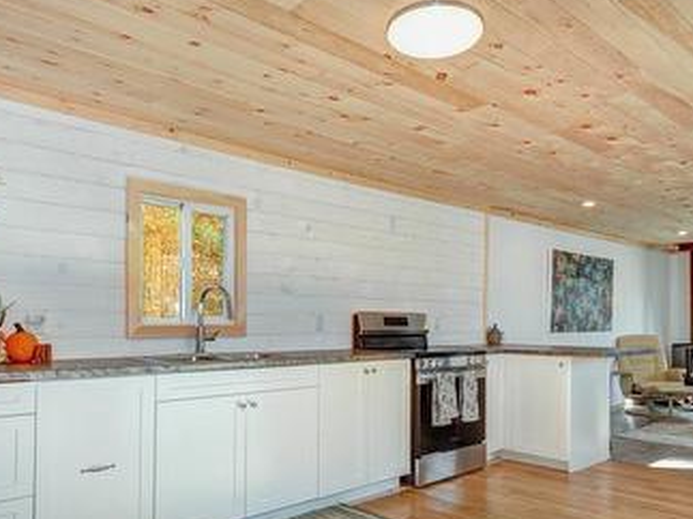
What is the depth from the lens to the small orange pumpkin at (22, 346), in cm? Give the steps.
Opposite edges: (20, 323), (20, 364)
Actual size parallel to the image plane ≈ 19.3 cm
Apparent size = 364 − 323 = 41 px
Focal length ≈ 570 px
Depth = focal length × actual size / apparent size = 570 × 19.3 / 41 = 268.3 cm
